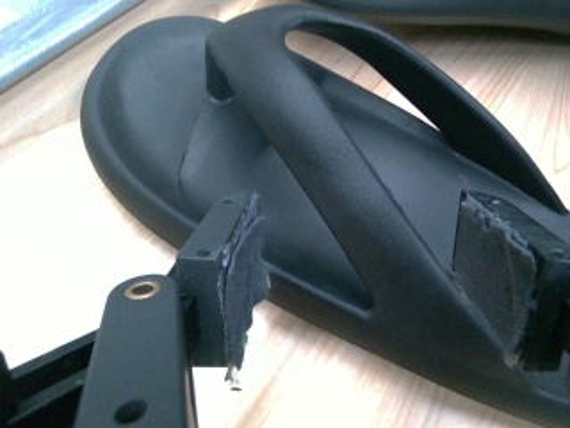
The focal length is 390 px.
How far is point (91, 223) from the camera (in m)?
0.162
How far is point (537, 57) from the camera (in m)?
0.261
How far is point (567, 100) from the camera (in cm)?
24.7
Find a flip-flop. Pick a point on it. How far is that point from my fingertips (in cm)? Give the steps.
Where the fingertips would meet: pixel (355, 220), depth ≈ 11.2 cm
Flip-flop: pixel (219, 118), depth ≈ 17.8 cm
Forward = object depth − fingertip depth = 17.8 − 11.2 = 6.6 cm
Right of the fingertips ≈ -5.6 cm
Down from the fingertips ≈ -4.6 cm
Total distance = √(forward² + right² + down²) = √(6.6² + (-5.6)² + (-4.6)²) = 9.8 cm
